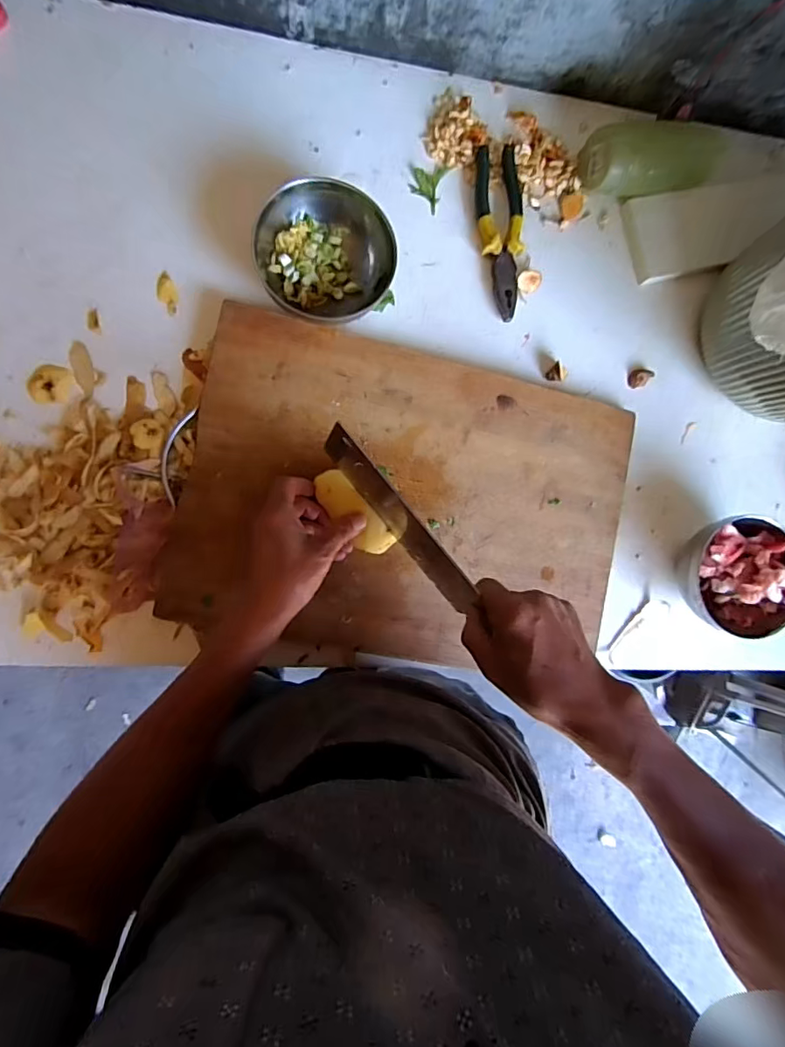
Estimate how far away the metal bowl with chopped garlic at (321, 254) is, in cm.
54.1
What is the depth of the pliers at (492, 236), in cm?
59.1
